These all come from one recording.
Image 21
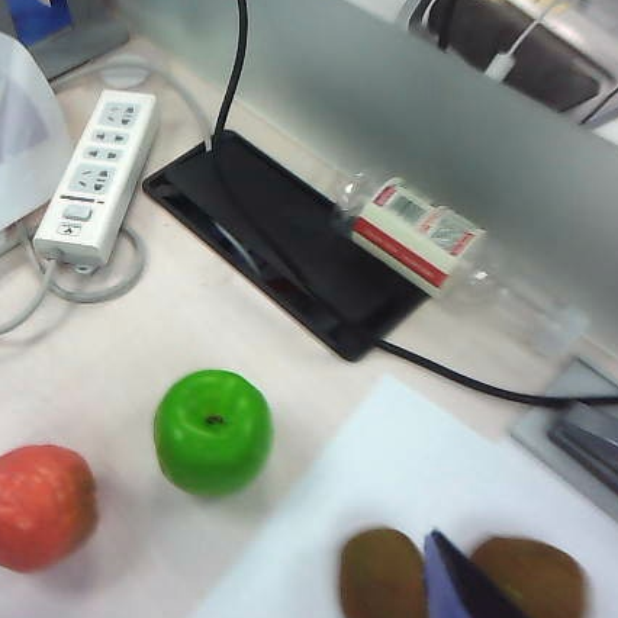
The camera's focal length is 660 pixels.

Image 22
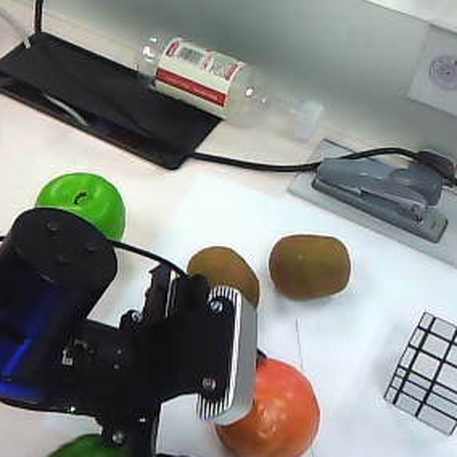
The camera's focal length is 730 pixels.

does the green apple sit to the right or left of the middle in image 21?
Left.
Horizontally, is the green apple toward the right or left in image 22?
Left.
